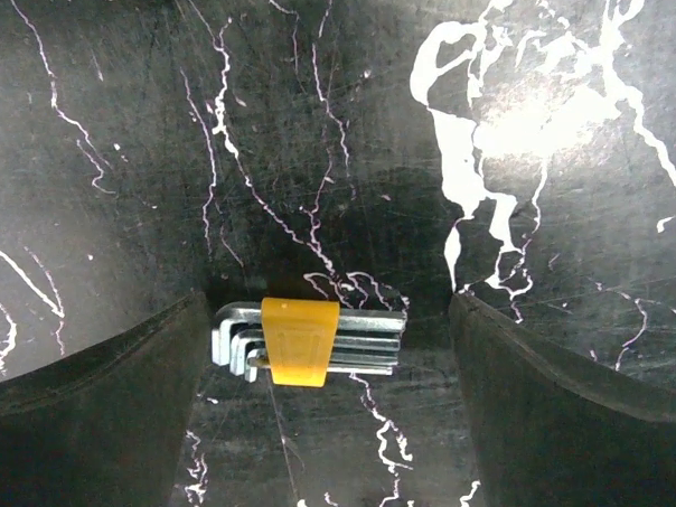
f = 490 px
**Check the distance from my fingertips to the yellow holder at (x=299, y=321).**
7 millimetres

